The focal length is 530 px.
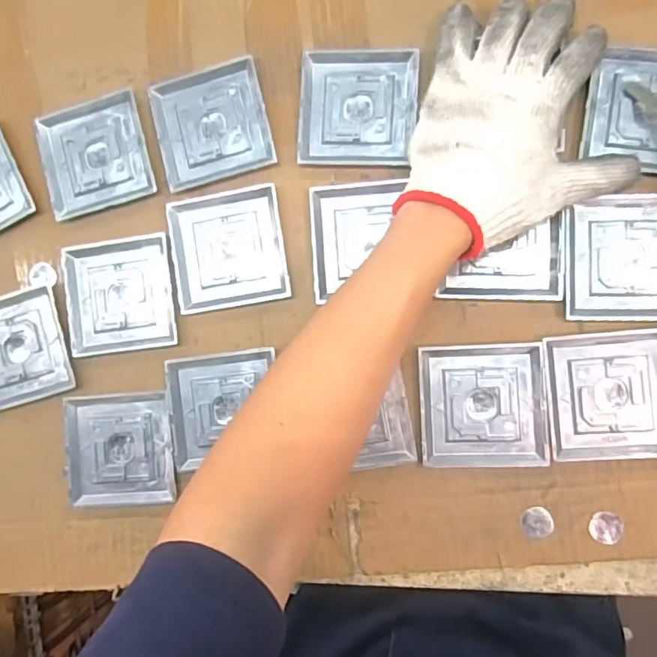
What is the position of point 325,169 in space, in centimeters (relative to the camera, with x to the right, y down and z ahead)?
(-0.2, -12.5, 41.6)

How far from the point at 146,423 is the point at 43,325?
121 mm

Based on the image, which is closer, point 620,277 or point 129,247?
point 620,277

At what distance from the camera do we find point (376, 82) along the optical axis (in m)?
0.411

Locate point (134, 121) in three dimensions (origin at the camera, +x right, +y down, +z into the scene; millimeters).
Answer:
(-159, -170, 436)

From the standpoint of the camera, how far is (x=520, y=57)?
1.196 feet

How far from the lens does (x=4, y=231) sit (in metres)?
0.450

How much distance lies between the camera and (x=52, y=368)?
1.457 feet

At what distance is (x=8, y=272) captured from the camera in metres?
0.448

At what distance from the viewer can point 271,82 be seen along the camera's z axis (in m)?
0.425

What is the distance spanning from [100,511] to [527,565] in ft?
1.124

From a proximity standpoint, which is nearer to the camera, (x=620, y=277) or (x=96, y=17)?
(x=620, y=277)

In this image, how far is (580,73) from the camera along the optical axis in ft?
1.186

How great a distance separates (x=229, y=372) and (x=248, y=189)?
0.480 ft

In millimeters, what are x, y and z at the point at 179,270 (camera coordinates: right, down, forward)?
(-120, -47, 428)

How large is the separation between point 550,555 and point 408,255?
0.249 metres

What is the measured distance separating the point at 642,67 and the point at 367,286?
273 mm

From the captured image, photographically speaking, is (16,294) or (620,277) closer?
(620,277)

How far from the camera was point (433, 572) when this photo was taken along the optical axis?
0.403 m

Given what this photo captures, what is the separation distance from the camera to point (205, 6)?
43.4 cm

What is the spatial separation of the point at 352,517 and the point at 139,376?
20.6 cm
